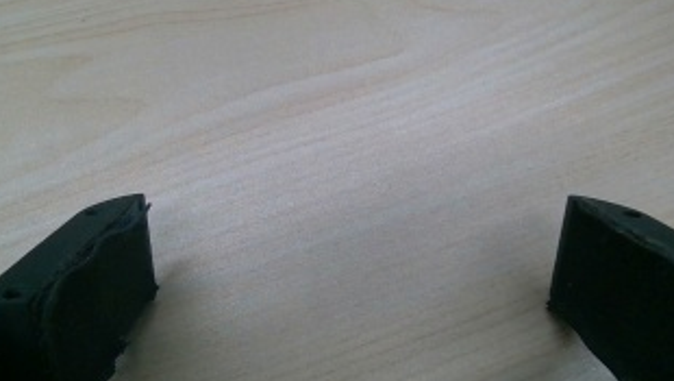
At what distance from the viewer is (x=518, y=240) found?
4.28 inches

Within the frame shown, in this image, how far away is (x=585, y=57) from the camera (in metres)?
0.14

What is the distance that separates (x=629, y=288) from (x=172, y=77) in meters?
0.11

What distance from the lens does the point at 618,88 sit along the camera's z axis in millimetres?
130

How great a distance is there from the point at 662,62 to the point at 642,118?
0.02 m

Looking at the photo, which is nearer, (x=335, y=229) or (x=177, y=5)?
(x=335, y=229)

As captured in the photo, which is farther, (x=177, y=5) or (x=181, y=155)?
(x=177, y=5)

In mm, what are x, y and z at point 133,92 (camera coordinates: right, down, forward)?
(-55, -26, 124)

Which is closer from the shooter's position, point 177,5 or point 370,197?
point 370,197

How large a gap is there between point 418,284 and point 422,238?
0.035 ft

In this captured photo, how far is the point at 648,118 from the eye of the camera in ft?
0.41

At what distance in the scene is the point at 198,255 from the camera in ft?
0.34

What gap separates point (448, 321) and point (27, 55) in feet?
0.44

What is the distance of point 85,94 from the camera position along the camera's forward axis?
0.12 meters

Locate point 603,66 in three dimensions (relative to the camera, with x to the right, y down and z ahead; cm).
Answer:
(7.3, -3.4, 13.4)

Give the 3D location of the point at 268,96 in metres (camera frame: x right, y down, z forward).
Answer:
(-0.018, -0.025, 0.125)

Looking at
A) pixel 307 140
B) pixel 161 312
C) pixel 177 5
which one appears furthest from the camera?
pixel 177 5

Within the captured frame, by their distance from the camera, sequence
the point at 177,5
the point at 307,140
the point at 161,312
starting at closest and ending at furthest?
the point at 161,312, the point at 307,140, the point at 177,5

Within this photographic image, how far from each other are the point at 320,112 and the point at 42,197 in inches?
2.81

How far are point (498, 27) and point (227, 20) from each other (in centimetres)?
7.9

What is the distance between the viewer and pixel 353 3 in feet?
0.47

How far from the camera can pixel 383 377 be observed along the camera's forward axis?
94 millimetres

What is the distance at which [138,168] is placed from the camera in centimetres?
11.4
